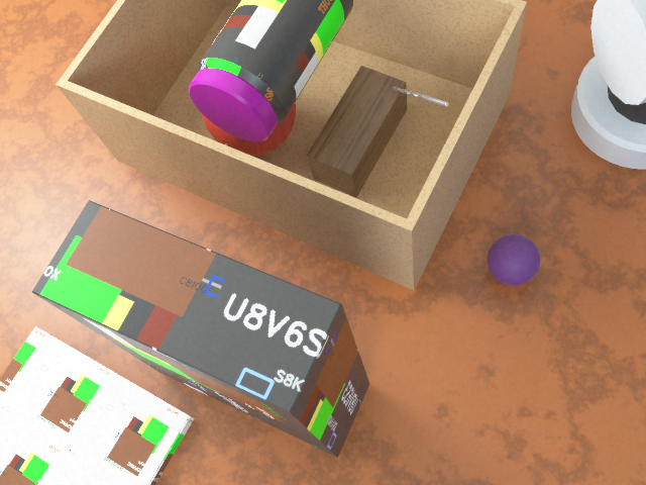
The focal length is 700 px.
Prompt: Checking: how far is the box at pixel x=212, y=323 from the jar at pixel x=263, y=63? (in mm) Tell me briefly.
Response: Roughly 212 mm.

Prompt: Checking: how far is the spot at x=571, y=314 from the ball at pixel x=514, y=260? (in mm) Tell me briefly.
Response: Roughly 67 mm.

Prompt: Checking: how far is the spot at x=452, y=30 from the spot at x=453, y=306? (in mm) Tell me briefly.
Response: Roughly 223 mm.

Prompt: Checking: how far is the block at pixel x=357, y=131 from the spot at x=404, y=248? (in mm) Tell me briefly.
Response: Roughly 132 mm.

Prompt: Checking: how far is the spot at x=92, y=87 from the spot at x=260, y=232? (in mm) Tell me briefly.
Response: Roughly 181 mm.

